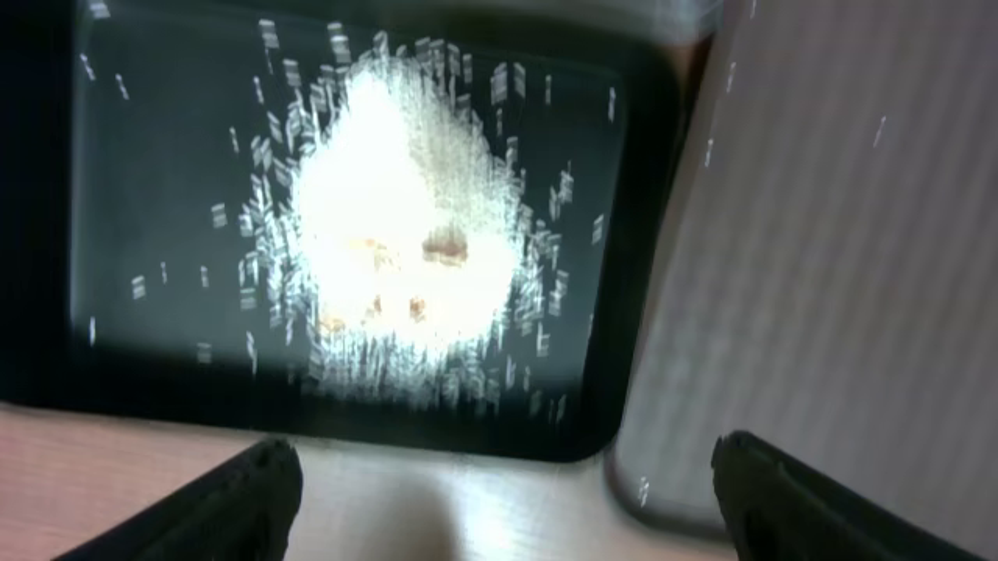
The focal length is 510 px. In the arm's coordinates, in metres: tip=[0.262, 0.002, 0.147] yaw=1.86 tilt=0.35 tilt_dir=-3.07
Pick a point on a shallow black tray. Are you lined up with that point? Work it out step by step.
Shallow black tray: pixel (116, 382)
Where the gripper would land: (475, 316)
Gap right in the image ≈ -0.165 m
Gap up in the image ≈ -0.029 m
Image right, in the arm's axes = (cos(yaw), sin(yaw)) = (cos(1.86), sin(1.86)) = (-0.285, 0.958)
Image up, in the arm's axes = (-sin(yaw), cos(yaw)) = (-0.958, -0.285)
Move = gap right × image right + gap up × image up = -0.165 × (-0.285, 0.958) + (-0.029) × (-0.958, -0.285) = (0.075, -0.150) m
Goal = tip + move = (0.262, 0.002) + (0.075, -0.150) = (0.337, -0.148) m
Length of the move = √(0.075² + (-0.150)²) = 0.168 m
Lined up (within 0.02 m)? 0.168 ≥ 0.02, so no
